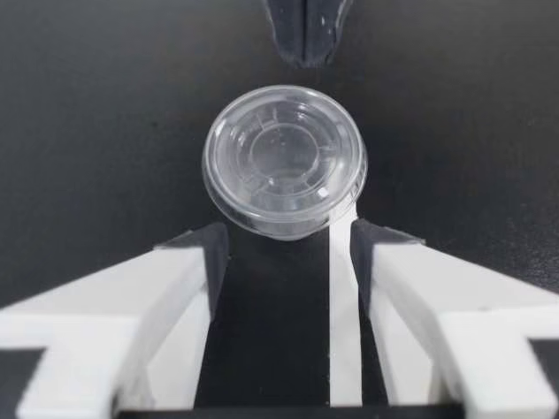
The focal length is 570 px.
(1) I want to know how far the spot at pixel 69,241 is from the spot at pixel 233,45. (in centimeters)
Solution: The actual distance between the spot at pixel 69,241 and the spot at pixel 233,45 is close to 8.6 centimeters.
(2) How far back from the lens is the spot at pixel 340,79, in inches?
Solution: From where the picture was taken, the spot at pixel 340,79 is about 7.5 inches away.
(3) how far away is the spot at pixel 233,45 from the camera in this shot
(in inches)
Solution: The spot at pixel 233,45 is at a depth of 7.8 inches.
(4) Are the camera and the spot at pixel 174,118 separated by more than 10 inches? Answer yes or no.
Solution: No
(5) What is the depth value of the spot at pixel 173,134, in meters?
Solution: The camera is separated from the spot at pixel 173,134 by 0.185 meters.
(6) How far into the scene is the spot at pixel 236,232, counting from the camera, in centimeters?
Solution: The camera is separated from the spot at pixel 236,232 by 16.9 centimeters.
